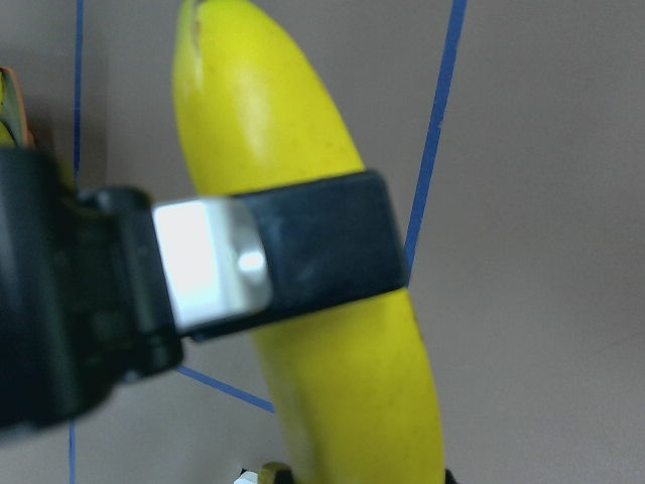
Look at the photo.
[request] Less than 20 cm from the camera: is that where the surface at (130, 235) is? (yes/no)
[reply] Yes
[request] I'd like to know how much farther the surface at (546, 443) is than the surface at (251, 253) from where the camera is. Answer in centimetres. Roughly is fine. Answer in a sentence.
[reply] The depth offset of the surface at (546, 443) relative to the surface at (251, 253) is 28 cm.
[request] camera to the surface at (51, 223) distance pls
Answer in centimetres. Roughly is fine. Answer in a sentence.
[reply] Relative to the camera, the surface at (51, 223) sits at a depth of 7 cm.
